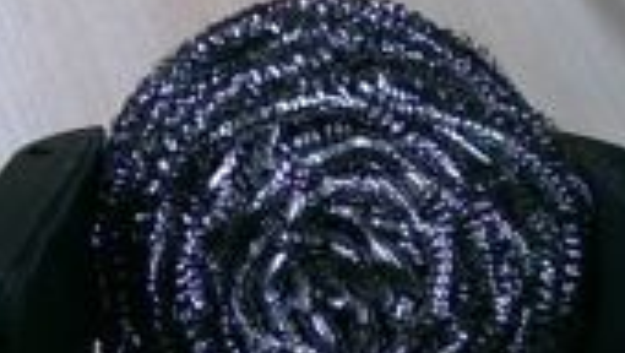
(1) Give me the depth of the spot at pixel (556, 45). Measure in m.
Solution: 0.193 metres or so.
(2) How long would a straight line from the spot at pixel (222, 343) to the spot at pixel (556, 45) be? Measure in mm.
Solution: It's about 145 millimetres.
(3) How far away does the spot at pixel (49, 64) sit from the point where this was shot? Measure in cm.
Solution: The depth is 19.6 centimetres.
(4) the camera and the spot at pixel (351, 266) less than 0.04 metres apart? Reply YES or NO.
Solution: NO
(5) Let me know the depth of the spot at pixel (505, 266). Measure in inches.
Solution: Close to 3.0 inches.
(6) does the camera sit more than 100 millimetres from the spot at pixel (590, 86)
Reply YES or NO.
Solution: YES
